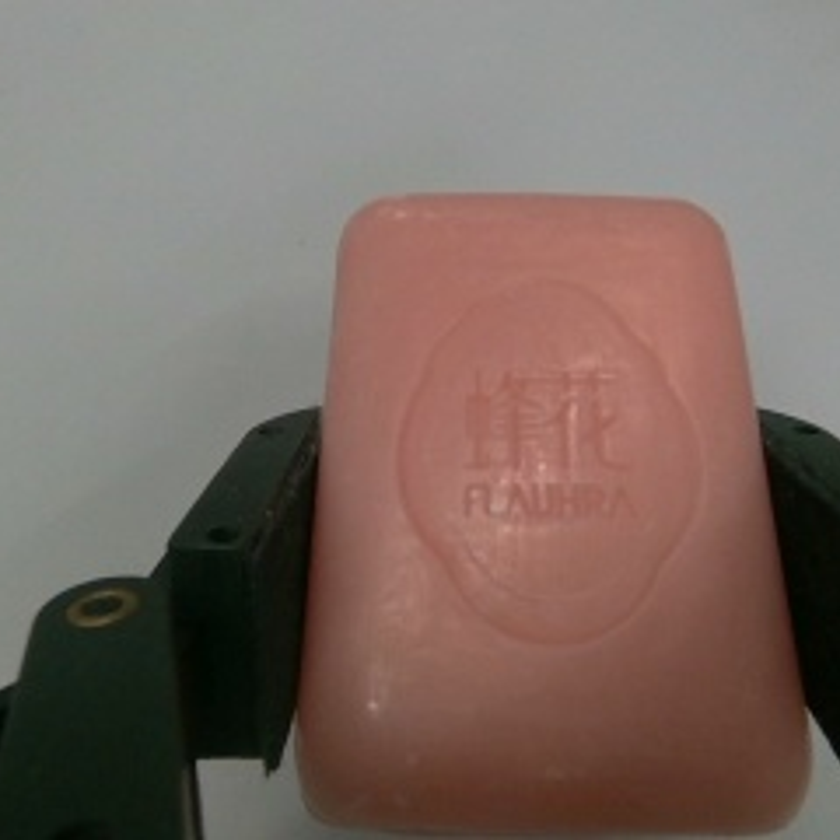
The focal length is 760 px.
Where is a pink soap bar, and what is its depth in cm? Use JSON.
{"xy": [554, 691], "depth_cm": 6.9}
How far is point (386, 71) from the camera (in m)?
0.20
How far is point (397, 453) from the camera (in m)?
0.08
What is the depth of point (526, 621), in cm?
7.0
